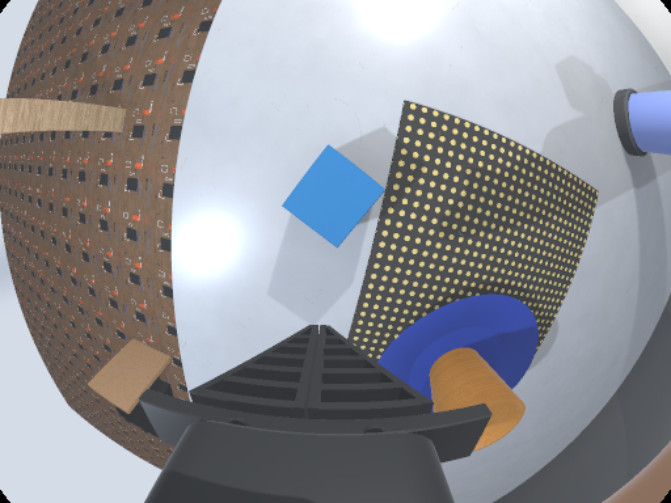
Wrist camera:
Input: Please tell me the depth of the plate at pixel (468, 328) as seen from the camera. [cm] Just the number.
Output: 22.5
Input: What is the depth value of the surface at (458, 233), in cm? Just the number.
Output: 20.1
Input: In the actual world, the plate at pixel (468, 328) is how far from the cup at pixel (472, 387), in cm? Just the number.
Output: 6.7
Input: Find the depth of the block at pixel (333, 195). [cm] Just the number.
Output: 15.4
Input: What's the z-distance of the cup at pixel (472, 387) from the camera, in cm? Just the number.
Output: 17.2
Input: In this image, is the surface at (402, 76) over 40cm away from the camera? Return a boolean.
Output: False
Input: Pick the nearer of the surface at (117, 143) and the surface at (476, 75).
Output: surface at (476, 75)
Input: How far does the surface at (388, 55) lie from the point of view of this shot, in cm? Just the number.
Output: 16.1
